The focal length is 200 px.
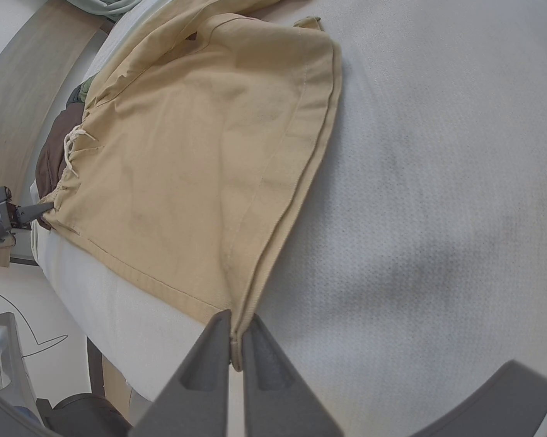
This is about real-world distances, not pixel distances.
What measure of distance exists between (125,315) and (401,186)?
234 millimetres

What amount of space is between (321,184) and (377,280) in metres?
0.053

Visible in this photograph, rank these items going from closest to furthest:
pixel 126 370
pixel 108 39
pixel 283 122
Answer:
pixel 283 122, pixel 126 370, pixel 108 39

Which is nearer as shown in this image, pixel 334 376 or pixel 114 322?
pixel 334 376

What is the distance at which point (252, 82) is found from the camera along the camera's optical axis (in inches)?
4.94

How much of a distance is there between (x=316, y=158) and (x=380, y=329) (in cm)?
8.7

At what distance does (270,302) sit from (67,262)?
0.377m

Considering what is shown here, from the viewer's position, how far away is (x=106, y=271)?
168mm

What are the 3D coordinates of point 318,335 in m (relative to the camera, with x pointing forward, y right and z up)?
(0.092, 0.024, -0.057)

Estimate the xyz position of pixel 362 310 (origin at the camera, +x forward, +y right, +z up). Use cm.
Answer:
(8.7, 4.2, -4.2)

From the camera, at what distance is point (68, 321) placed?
2.077 feet

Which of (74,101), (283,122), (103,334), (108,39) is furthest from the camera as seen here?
(108,39)

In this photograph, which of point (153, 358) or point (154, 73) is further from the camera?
point (154, 73)

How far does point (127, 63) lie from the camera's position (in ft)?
0.561

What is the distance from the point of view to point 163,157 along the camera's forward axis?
152 mm

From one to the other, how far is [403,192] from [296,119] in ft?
0.224

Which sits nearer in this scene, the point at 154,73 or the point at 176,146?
the point at 176,146

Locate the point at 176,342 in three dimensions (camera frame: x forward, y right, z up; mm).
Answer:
(122, -67, -93)

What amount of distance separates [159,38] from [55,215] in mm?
328

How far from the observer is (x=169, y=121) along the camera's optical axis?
156 mm

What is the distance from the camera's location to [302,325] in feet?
0.315

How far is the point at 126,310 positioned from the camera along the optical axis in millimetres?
148

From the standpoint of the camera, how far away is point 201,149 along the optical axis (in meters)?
0.138
